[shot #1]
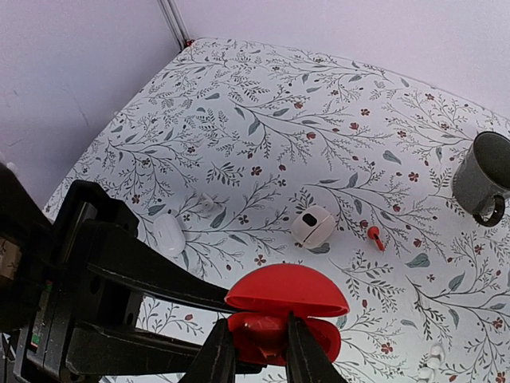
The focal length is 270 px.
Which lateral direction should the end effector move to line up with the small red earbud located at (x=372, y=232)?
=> Right.
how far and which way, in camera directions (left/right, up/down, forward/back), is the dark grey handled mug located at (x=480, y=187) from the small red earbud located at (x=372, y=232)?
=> Right: 12.9 cm; up: 5.5 cm; back: 6.2 cm.
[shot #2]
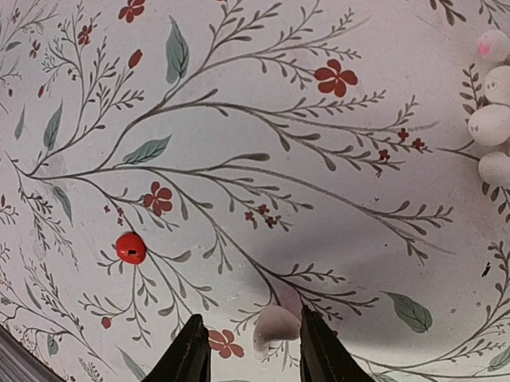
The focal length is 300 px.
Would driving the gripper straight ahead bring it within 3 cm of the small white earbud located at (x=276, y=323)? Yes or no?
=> Yes.
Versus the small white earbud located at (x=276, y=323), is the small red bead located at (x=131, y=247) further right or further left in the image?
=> Left.
